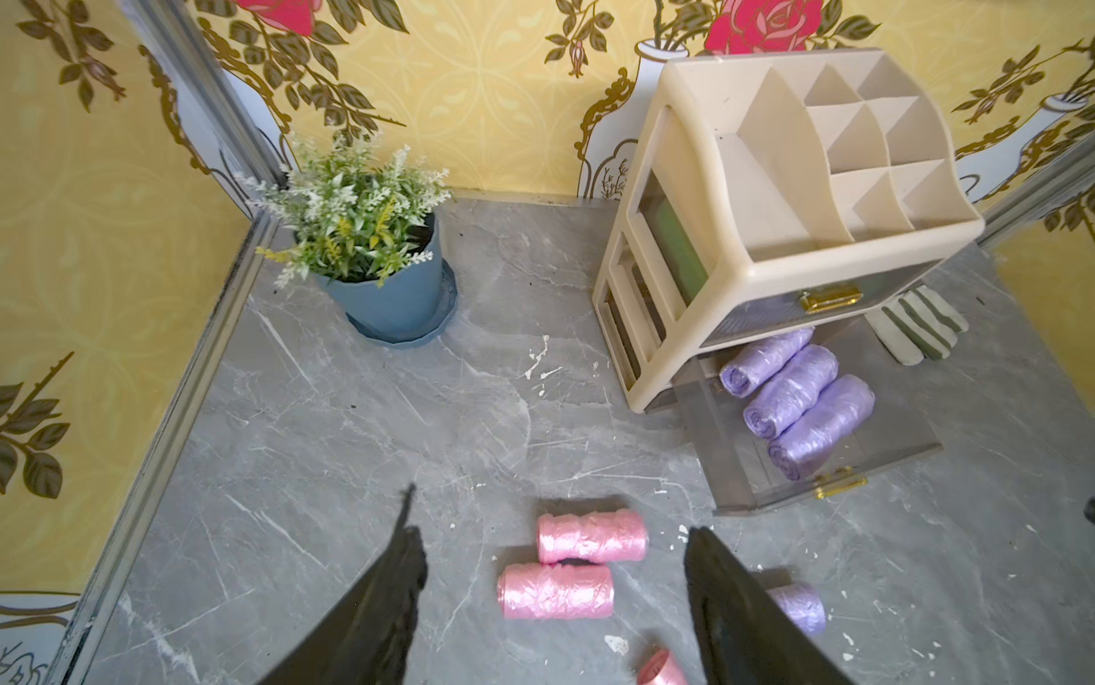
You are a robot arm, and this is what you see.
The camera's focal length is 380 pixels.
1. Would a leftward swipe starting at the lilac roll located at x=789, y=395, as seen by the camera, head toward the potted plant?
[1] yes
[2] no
1
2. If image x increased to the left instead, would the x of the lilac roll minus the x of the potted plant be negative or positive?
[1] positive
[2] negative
2
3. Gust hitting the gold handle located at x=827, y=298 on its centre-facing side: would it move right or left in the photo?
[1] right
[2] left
1
